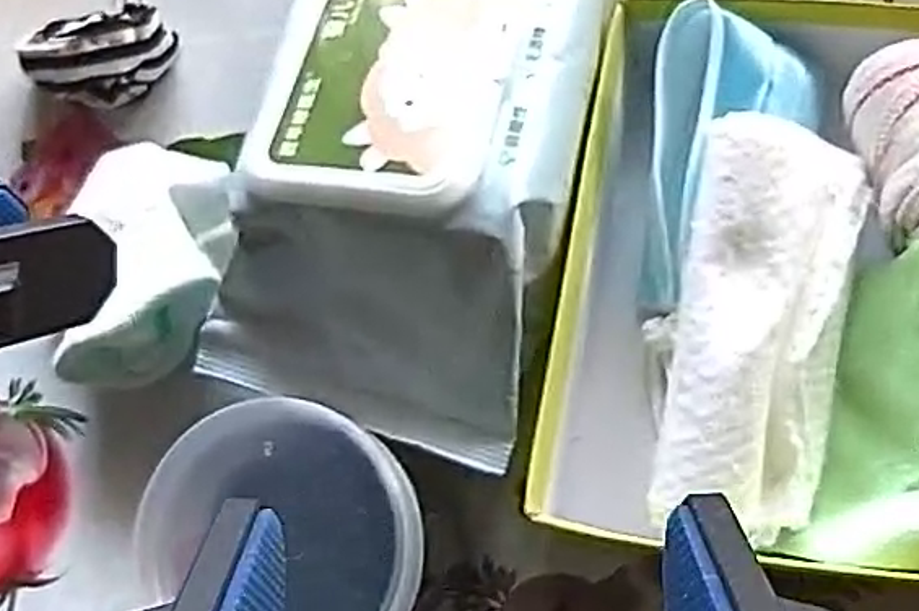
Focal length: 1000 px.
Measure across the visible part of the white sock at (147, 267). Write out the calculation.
True size ≈ 7.7 cm
Edge pixels: (134, 385), (162, 146)
Size in pixels = √((162 - 134)² + (385 - 146)²) = 241 px
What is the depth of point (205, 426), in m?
0.23
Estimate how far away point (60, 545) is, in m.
0.30
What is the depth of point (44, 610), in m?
0.29
